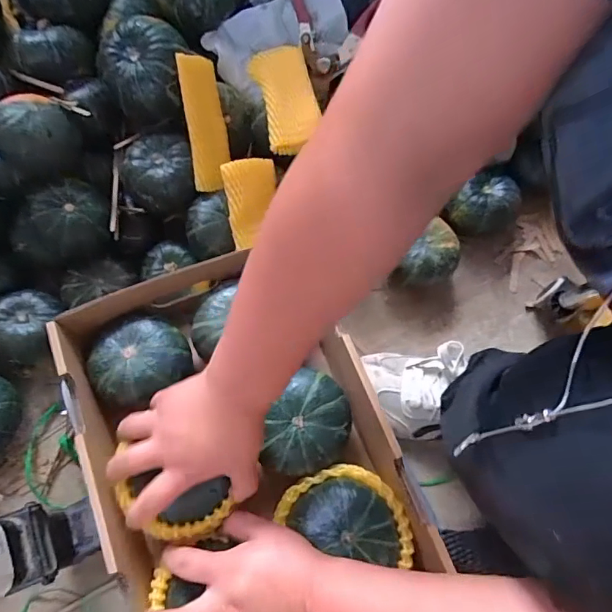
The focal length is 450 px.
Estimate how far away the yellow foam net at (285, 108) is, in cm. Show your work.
Edges: (268, 50), (296, 154)
Real span ≈ 13.0 cm
Span in the image = √((296 - 268)² + (154 - 50)²) = 108 px
Distance from the camera = focal length · real span / span in the image = 450 · 13.0 / 108 = 54.2 cm
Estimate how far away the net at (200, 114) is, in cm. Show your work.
Edges: (194, 54), (216, 192)
Real span ≈ 16.3 cm
Span in the image = √((216 - 194)² + (192 - 54)²) = 140 px
Distance from the camera = focal length · real span / span in the image = 450 · 16.3 / 140 = 52.4 cm
